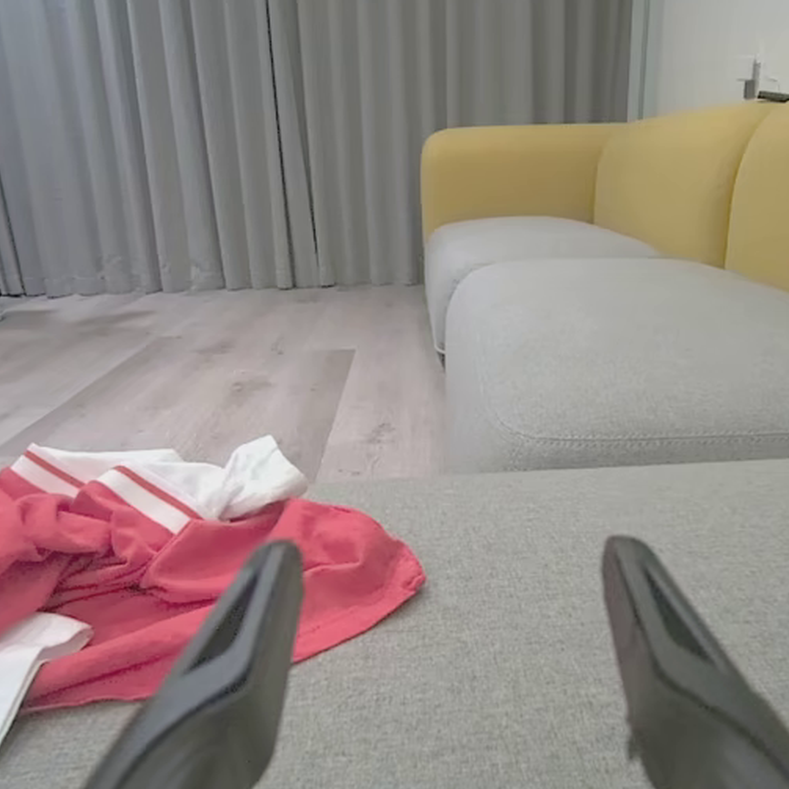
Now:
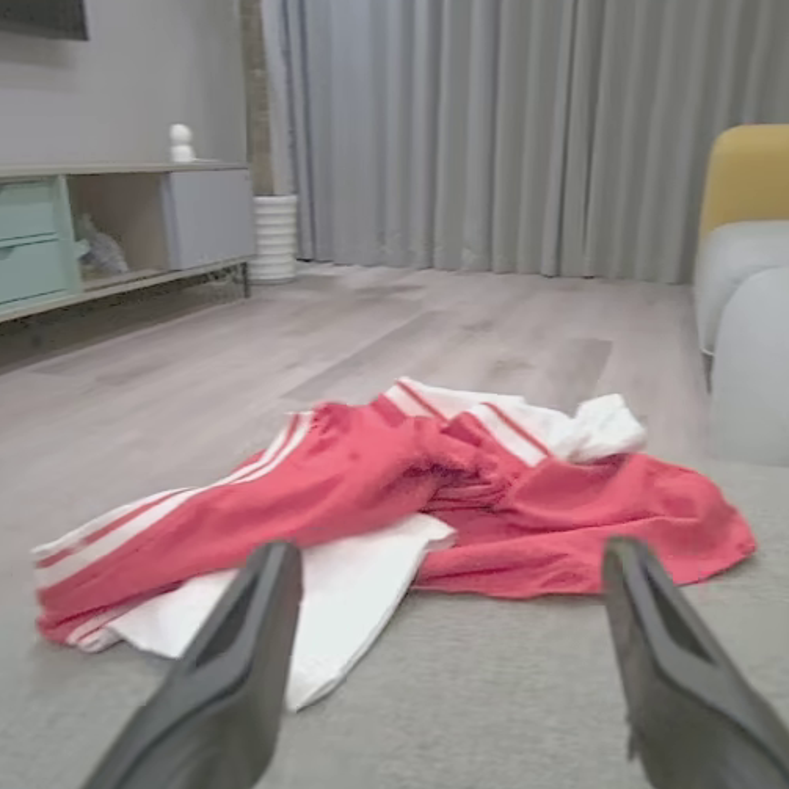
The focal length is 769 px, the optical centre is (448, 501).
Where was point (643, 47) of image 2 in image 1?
[342, 55]
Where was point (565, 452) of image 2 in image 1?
[214, 510]
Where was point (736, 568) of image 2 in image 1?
[404, 608]
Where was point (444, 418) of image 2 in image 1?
[73, 490]
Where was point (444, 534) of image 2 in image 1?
[70, 634]
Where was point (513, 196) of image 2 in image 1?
[236, 210]
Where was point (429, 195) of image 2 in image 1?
[144, 215]
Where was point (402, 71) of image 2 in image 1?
[93, 86]
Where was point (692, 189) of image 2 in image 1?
[411, 191]
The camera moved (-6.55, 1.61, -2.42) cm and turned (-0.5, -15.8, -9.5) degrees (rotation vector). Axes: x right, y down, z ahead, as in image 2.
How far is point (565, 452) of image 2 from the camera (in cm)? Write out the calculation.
Same point in image 1: (214, 510)
Lens distortion: small
Without the rotation = (214, 510) rotated by (0.5, 15.8, 9.5) degrees = (434, 483)
Parallax in x = 434 − 565 = -131 px
Pixels from centre = 434 − 448 = -14 px
Depth = (focal length × move right − pixels from centre × move ahead) ÷ parallax = (769 × (-6.55) − (-14) × (-2.42)) ÷ (-131) = (-5036.95 − 33.88) ÷ (-131) = -5070.83 ÷ (-131) = 38.7 cm
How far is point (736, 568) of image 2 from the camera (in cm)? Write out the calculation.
Same point in image 1: (404, 608)
Lens distortion: small
Without the rotation = (404, 608) rotated by (0.5, 15.8, 9.5) degrees = (601, 612)
Parallax in x = 601 − 736 = -135 px
Pixels from centre = 601 − 448 = 153 px
Depth = (focal length × move right − pixels from centre × move ahead) ÷ parallax = (769 × (-6.55) − 153 × (-2.42)) ÷ (-135) = (-5036.95 − (-370.26)) ÷ (-135) = -4666.69 ÷ (-135) = 34.6 cm
